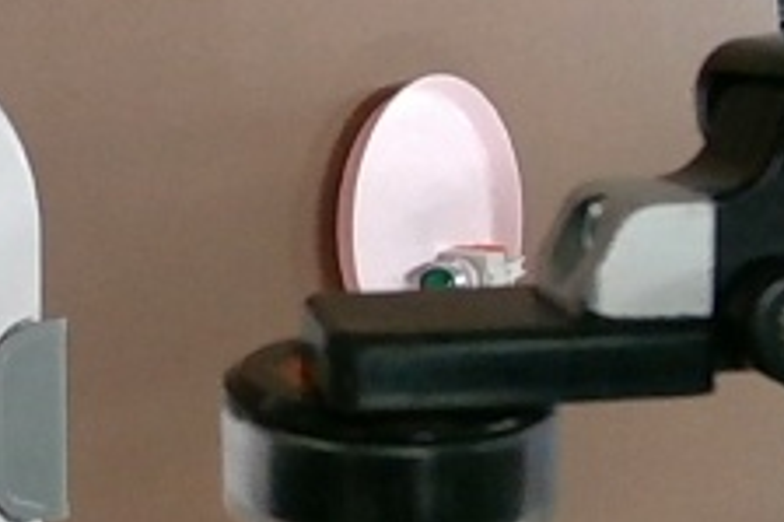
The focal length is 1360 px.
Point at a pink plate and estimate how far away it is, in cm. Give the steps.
Pixel: (432, 180)
Edges: (398, 91), (438, 251)
Size in the image = sqrt((438 - 398)^2 + (251 - 91)^2) = 165 px
Real size: about 10.7 cm
Depth = focal length * real size / size in the image = 1360 * 10.7 / 165 = 88.2 cm
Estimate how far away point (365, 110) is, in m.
0.81
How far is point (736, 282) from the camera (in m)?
0.18
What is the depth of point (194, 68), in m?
0.71
